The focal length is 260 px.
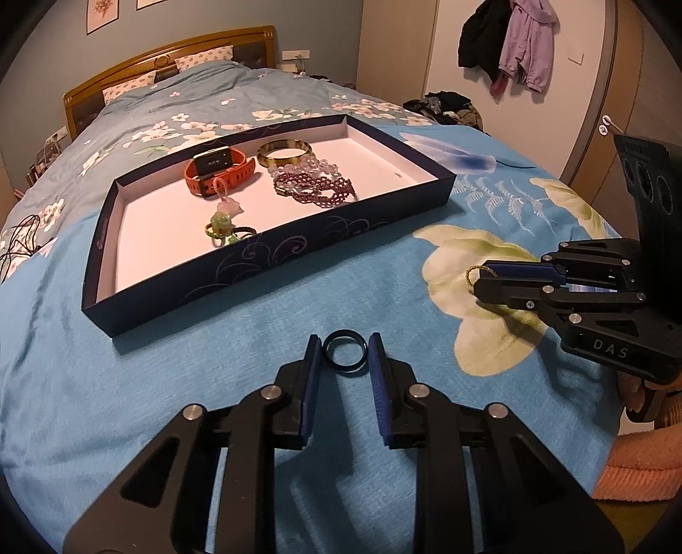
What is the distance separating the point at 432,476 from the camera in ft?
0.148

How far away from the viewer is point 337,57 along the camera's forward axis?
6.049ft

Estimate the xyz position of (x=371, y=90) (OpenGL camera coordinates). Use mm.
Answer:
(260, 1734, -2012)

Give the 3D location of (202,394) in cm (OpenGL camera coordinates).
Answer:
(-7.1, -5.9, -10.8)

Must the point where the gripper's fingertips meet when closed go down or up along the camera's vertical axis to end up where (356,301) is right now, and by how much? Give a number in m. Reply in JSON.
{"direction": "up", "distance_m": 0.019}

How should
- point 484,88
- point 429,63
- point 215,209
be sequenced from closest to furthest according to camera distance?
1. point 215,209
2. point 484,88
3. point 429,63

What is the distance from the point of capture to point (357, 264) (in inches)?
6.71

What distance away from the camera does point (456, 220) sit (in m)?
0.212

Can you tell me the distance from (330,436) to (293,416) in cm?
4.3

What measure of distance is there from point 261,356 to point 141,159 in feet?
1.660

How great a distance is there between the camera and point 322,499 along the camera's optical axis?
8.2cm

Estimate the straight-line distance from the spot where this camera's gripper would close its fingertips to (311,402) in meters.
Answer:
0.050

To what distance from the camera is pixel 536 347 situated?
0.135 meters

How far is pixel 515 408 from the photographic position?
109 mm

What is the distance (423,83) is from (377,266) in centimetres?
206.2

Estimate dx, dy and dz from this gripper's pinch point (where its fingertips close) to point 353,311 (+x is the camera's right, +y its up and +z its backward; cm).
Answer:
(0.6, 1.5, -1.7)

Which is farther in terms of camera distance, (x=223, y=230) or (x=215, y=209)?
(x=215, y=209)

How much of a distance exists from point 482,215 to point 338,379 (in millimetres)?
200

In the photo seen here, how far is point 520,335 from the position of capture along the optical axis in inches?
5.54

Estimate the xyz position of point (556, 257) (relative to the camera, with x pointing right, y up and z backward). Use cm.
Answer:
(14.0, 1.2, -13.1)

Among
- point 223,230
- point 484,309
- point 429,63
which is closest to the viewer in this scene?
point 484,309

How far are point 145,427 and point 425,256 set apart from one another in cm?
20.5

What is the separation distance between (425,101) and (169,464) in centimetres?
186.3

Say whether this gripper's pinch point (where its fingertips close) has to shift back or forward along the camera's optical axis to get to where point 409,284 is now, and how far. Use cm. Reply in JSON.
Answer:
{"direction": "forward", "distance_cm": 3.3}

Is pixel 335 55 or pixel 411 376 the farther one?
pixel 335 55

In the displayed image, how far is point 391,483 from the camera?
0.289 feet

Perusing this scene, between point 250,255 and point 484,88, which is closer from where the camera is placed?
point 250,255
